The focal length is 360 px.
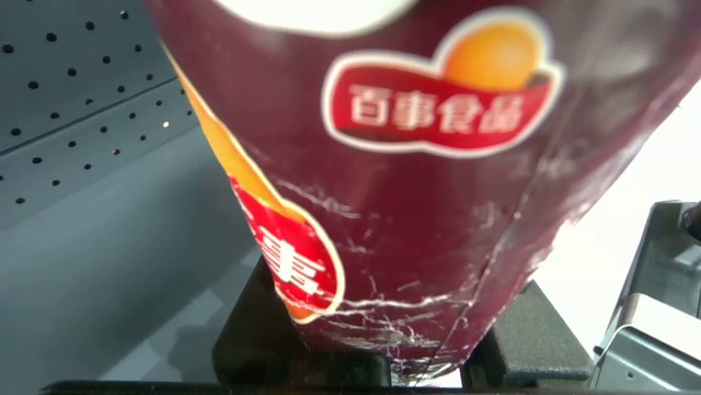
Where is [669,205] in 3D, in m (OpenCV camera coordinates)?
(0.413, 0.006, 0.459)

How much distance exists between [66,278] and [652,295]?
533 millimetres

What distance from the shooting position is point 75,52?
24.8 centimetres

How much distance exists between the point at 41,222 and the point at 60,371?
12.0 cm

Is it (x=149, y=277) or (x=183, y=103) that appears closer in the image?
(x=149, y=277)

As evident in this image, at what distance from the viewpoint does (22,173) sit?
0.258 metres

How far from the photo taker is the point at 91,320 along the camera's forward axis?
0.223m

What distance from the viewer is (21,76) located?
232 millimetres

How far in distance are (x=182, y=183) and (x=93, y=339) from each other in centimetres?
13.3

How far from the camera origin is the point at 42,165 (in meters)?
0.265

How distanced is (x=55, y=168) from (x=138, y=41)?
4.59 inches

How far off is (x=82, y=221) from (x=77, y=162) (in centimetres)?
4.9

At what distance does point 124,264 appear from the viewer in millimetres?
248

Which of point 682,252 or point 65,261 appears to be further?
point 682,252

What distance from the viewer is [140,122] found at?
0.310 m

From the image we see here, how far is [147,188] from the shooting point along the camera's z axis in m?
0.298

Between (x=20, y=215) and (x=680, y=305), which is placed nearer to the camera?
(x=20, y=215)

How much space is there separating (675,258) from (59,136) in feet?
2.031

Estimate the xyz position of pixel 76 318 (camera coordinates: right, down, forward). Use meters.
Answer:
(-0.171, 0.073, 0.222)

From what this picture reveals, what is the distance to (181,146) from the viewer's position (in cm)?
33.6

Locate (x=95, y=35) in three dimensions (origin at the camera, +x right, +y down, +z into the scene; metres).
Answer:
(-0.180, -0.117, 0.253)
